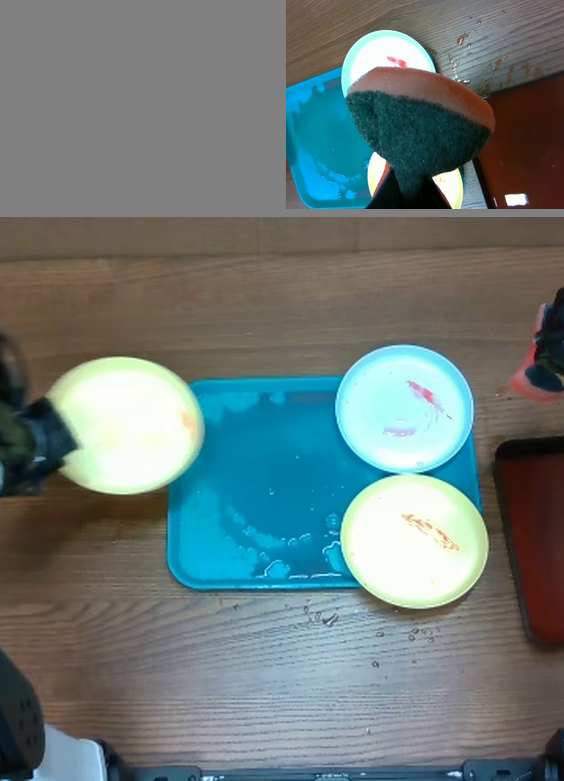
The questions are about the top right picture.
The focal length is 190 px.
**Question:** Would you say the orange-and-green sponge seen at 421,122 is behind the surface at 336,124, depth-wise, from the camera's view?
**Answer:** No.

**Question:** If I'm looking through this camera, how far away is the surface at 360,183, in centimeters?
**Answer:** 41.1 cm.

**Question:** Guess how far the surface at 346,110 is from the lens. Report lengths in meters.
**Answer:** 0.395 m.

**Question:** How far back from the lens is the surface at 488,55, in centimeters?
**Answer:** 31.9 cm.

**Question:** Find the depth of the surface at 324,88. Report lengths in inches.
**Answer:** 15.9 in.

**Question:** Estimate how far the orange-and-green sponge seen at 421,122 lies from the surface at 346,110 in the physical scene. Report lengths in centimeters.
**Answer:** 37.0 cm.

